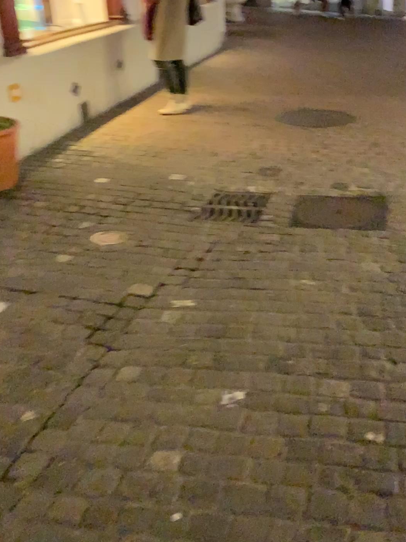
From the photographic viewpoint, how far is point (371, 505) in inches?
61.6

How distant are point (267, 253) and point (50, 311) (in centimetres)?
110

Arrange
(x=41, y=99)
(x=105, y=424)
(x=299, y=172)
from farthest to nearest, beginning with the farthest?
1. (x=41, y=99)
2. (x=299, y=172)
3. (x=105, y=424)

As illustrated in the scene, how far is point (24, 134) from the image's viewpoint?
4338 mm

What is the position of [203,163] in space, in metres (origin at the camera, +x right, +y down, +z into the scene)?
(0.01, -0.77, 4.35)

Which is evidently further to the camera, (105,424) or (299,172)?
(299,172)

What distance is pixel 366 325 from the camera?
2340 mm

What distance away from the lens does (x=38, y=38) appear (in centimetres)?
462

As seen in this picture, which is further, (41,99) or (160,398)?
(41,99)

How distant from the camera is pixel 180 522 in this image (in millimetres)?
1556

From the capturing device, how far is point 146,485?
5.53 ft

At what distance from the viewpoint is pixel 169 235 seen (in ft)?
10.7

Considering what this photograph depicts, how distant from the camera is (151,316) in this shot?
8.26 feet

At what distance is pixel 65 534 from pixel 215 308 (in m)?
1.19

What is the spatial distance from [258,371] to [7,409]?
85 centimetres

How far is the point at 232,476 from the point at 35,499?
0.54 metres

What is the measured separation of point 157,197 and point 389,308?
1.78 m

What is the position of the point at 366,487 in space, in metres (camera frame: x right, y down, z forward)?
(0.43, 0.57, 1.61)

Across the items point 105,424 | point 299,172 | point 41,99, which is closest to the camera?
point 105,424

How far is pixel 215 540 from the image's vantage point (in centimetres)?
150

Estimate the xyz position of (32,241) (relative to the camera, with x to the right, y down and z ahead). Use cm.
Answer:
(-90, -15, 320)

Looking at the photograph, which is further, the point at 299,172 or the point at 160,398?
the point at 299,172

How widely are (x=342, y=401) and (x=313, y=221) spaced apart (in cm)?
159
